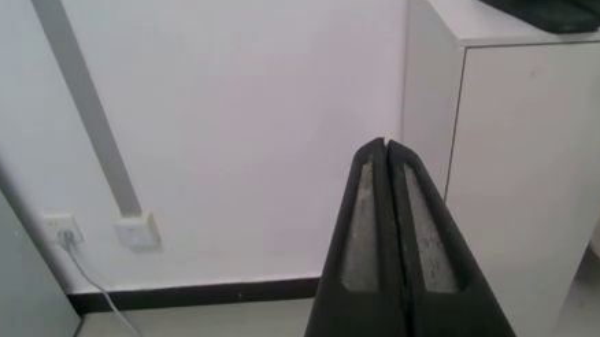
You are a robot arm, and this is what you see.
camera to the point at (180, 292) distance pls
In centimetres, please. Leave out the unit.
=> 91.2
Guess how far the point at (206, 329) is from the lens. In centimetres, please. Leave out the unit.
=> 89.7
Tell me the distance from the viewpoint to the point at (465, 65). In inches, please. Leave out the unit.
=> 15.9
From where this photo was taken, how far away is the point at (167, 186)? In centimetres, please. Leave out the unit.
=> 77.5
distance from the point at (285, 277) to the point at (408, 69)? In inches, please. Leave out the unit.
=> 19.2
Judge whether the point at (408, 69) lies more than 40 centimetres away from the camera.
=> Yes
